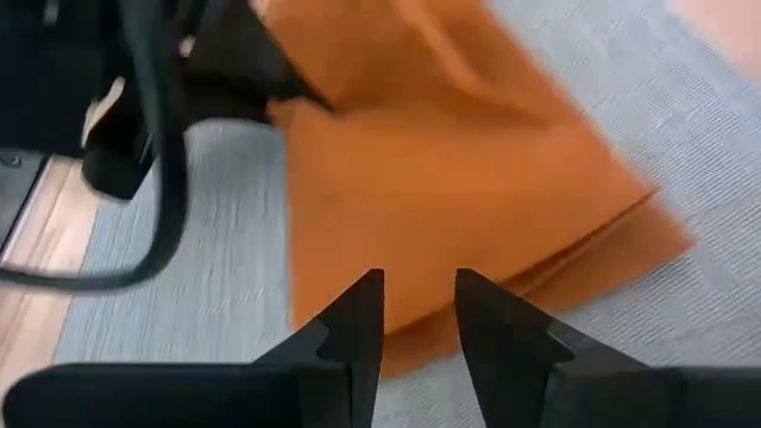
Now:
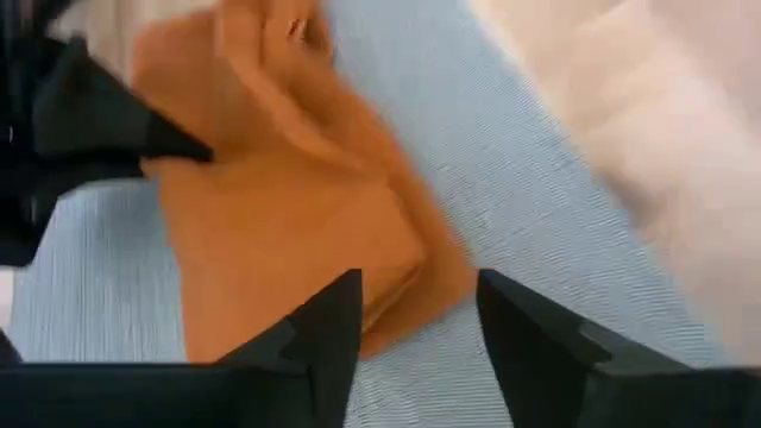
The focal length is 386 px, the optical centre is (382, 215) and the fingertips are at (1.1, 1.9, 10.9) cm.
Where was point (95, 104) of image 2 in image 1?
[243, 32]
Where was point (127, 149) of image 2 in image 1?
[262, 86]
